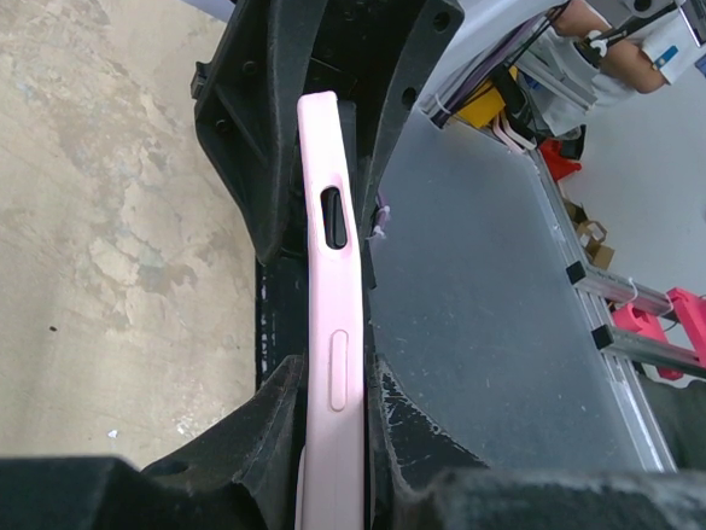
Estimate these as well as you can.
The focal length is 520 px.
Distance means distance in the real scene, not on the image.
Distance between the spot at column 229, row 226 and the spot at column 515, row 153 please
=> Best guess: 63.6cm.
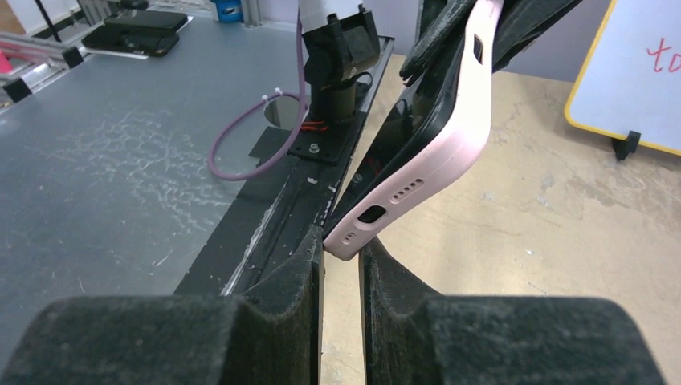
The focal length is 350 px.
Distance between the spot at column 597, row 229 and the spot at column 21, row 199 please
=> Best guess: 67.0cm.
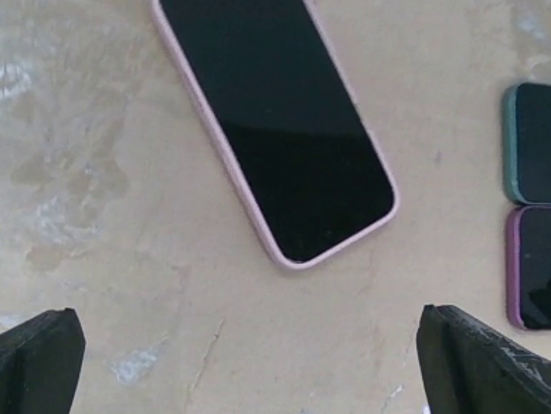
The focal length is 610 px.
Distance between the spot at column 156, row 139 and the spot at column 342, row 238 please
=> Best guess: 10.0cm.
